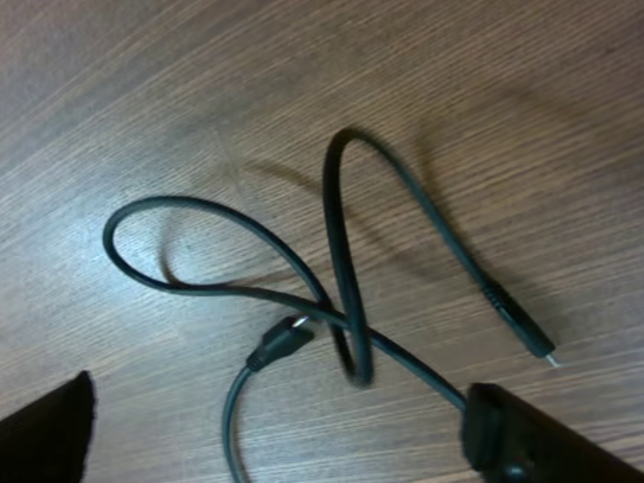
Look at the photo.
So how far away from us is point 481,205 in this picture? In inches, please. Return JSON.
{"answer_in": 8.7}
Relative to the camera, is point 305,394 nearer than point 405,93? Return JSON.
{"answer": false}
Is point 488,379 less than 4 in away from where the picture was taken? Return JSON.
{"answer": false}
Can you tell how far point 358,120 is from the camera? In inches, please. Return JSON.
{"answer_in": 9.0}
Guess how far point 237,107 is from the lens. In inches, please. Return JSON.
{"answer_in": 9.5}
